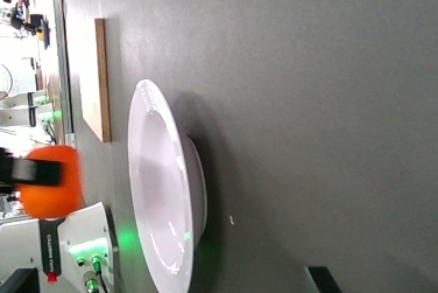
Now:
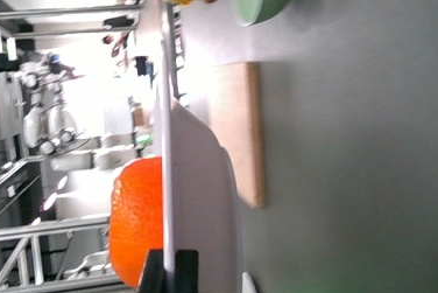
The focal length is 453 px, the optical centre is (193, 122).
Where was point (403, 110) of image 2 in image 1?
[161, 52]
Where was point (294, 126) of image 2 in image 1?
[121, 71]
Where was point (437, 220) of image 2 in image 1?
hidden
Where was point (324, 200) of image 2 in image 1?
hidden
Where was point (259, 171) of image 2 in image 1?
[106, 112]
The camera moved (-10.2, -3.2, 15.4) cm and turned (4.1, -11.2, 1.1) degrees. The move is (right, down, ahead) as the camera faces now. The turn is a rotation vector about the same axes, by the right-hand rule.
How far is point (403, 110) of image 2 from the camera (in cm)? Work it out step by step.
Same point in image 1: (161, 52)
Lens distortion: small
Corrected for the turn = (161, 52) rotated by (-4.1, 11.2, -1.1) degrees = (249, 84)
Disparity in x = 249 - 403 = -154 px
Pixels from centre = 249 - 193 = 56 px
Depth = (focal length · move right - pixels from centre · move ahead) / disparity = (453 · (-10.2) - 56 · 15.4) / (-154) = (-4620.6 - 862.4) / (-154) = -5483 / (-154) = 35.6 cm
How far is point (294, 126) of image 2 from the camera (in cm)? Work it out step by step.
Same point in image 1: (121, 71)
Lens distortion: small
Corrected for the turn = (121, 71) rotated by (-4.1, 11.2, -1.1) degrees = (210, 105)
Disparity in x = 210 - 294 = -84 px
Pixels from centre = 210 - 193 = 17 px
Depth = (focal length · move right - pixels from centre · move ahead) / disparity = (453 · (-10.2) - 17 · 15.4) / (-84) = (-4620.6 - 261.8) / (-84) = -4882.4 / (-84) = 58.1 cm
